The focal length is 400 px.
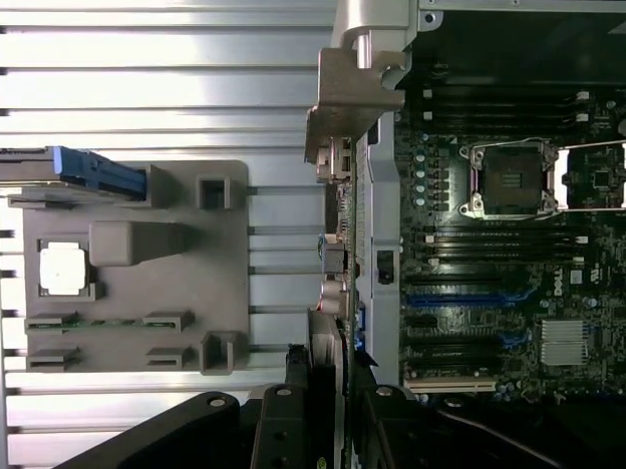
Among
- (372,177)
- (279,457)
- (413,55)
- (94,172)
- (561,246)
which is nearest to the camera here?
(279,457)

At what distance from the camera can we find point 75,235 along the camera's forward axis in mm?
371

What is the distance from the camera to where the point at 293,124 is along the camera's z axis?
39.4 cm

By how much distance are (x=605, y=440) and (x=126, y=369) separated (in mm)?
423

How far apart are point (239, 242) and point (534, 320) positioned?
0.300 metres

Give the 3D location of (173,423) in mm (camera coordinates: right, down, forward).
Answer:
(-32, 43, 88)

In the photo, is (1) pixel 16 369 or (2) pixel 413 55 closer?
(2) pixel 413 55

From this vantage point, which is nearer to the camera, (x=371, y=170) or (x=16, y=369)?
(x=371, y=170)

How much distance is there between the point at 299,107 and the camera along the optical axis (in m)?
0.394

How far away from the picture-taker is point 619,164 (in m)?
0.379

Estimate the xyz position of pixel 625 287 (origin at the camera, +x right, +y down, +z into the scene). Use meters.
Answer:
(0.310, 0.052, 0.389)

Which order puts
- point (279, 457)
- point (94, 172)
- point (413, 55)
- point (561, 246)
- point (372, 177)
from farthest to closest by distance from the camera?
1. point (561, 246)
2. point (413, 55)
3. point (94, 172)
4. point (372, 177)
5. point (279, 457)

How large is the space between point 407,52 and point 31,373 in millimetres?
450

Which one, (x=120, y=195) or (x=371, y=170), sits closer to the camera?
(x=371, y=170)

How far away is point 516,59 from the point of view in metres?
0.317

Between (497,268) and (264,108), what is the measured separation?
0.907ft

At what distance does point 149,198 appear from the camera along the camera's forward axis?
346mm

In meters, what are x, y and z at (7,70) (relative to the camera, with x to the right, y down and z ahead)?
(-0.302, -0.162, 0.387)

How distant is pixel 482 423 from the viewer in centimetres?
9.1

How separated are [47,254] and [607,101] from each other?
556 mm

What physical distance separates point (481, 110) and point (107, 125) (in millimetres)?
365

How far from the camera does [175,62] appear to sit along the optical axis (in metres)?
0.390

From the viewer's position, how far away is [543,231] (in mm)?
383
